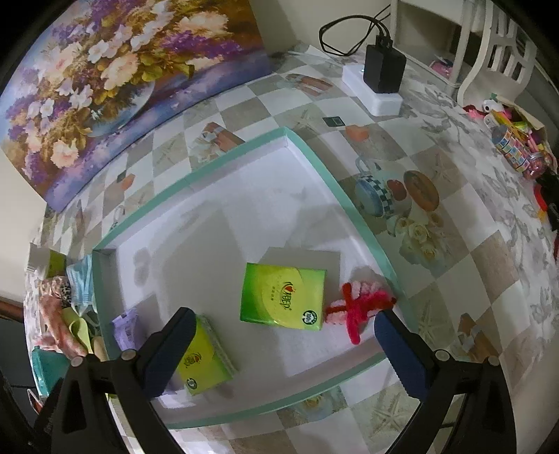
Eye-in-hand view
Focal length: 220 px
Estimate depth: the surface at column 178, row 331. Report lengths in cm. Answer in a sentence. The camera's distance to the surface at column 178, row 331 comes out to 8.6 cm.
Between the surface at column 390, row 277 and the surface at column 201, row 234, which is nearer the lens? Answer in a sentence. Comparing how far the surface at column 201, row 234 and the surface at column 390, row 277 are from the camera, the nearer is the surface at column 390, row 277.
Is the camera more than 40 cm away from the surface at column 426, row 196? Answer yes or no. No.
